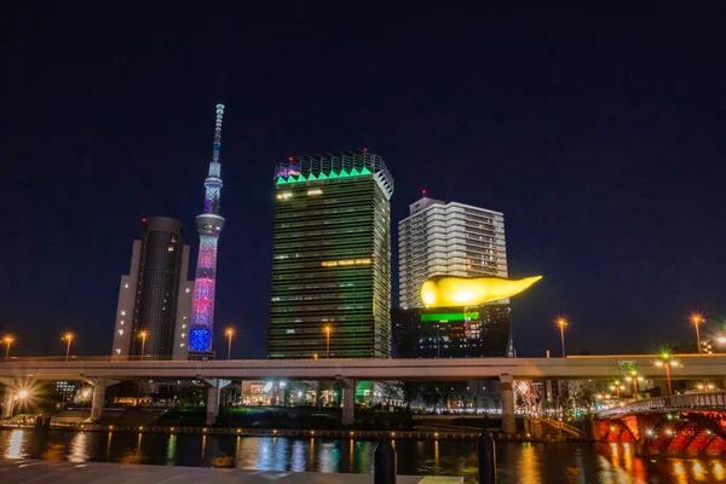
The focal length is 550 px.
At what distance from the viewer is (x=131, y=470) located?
18531 mm

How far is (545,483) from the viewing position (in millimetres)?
41125

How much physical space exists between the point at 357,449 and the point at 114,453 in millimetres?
26092

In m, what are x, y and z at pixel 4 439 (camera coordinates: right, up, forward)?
(-44.00, -24.26, 68.00)

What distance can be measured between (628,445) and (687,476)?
29759 millimetres

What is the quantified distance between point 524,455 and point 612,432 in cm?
2641

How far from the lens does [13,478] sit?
17.2 m

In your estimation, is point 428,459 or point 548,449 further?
point 548,449

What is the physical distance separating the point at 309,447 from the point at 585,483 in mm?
34643

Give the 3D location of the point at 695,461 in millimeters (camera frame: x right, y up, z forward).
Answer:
(32533, -21511, 54312)

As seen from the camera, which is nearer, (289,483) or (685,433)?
(289,483)

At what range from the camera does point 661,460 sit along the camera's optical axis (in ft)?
184

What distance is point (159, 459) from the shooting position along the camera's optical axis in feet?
170

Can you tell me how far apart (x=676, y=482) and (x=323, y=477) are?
36.6 m

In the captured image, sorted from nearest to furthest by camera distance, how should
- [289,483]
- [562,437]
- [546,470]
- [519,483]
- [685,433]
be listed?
1. [289,483]
2. [519,483]
3. [546,470]
4. [685,433]
5. [562,437]

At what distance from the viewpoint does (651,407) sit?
2196 inches

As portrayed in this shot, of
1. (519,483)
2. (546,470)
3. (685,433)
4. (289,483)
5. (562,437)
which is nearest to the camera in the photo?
(289,483)

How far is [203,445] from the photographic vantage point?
6575 centimetres

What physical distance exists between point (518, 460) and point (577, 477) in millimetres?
10761

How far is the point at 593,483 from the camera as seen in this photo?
1634 inches

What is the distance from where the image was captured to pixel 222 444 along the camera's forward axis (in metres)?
67.4

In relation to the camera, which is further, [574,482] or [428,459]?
[428,459]

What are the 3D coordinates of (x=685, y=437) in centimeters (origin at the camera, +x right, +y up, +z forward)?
(3433, -2080, 5903)
